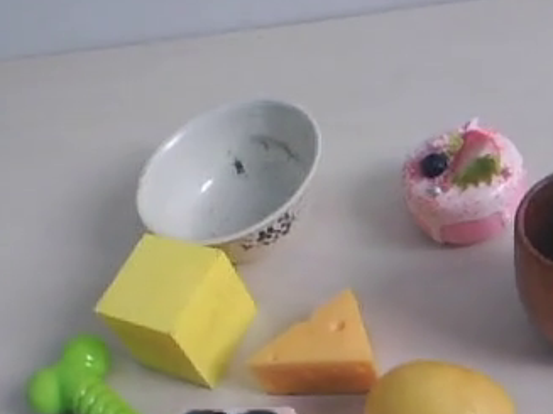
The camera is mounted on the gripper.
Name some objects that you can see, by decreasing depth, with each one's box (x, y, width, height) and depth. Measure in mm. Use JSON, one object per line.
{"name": "white bowl", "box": [137, 100, 184, 164], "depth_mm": 599}
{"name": "pink toy cupcake", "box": [402, 120, 124, 125], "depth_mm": 469}
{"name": "yellow cube", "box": [95, 233, 162, 154], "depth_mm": 462}
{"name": "orange cheese wedge", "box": [249, 291, 128, 104], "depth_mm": 443}

